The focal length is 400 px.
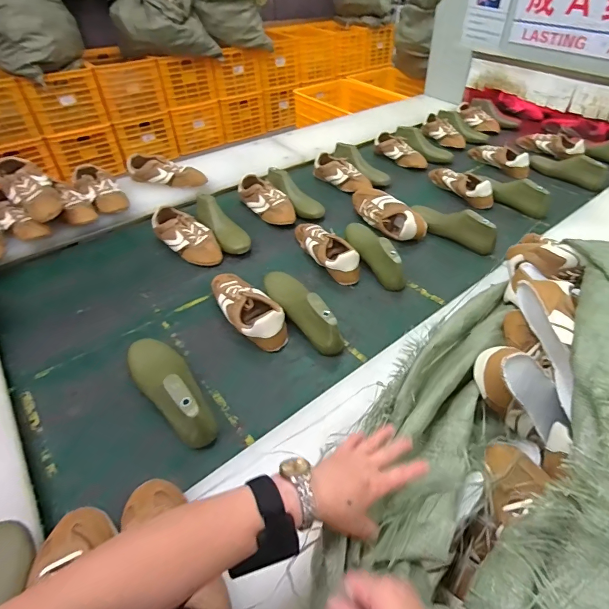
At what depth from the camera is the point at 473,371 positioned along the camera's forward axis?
2.150ft

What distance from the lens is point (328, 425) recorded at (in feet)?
2.091

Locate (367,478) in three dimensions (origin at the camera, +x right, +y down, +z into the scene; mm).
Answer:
(71, 186, 452)

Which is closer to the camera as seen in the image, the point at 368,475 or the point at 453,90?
the point at 368,475

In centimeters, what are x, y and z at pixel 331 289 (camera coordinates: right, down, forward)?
(7.2, -4.1, 100.8)

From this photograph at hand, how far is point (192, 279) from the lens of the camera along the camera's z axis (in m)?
1.062

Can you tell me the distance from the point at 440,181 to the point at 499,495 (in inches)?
42.26

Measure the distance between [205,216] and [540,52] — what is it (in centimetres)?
150.3

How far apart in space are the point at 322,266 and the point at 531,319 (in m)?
0.520

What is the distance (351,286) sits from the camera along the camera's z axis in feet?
3.322

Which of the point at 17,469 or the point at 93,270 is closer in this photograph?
the point at 17,469

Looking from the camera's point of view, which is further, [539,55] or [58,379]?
[539,55]

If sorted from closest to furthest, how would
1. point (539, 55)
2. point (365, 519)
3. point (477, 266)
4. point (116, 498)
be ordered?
point (365, 519)
point (116, 498)
point (477, 266)
point (539, 55)

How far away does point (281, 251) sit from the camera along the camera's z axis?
1.132 m

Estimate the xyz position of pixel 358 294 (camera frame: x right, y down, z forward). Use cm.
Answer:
(13.9, -3.0, 99.9)

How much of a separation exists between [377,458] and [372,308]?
20.35 inches

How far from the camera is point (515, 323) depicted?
710 mm

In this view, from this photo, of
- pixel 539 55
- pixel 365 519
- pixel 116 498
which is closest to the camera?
pixel 365 519

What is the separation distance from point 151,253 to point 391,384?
74.9 cm

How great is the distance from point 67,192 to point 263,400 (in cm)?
83.3

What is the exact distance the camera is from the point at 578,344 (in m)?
0.532

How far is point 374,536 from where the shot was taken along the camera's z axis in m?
0.468

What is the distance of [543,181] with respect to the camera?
136.7 centimetres
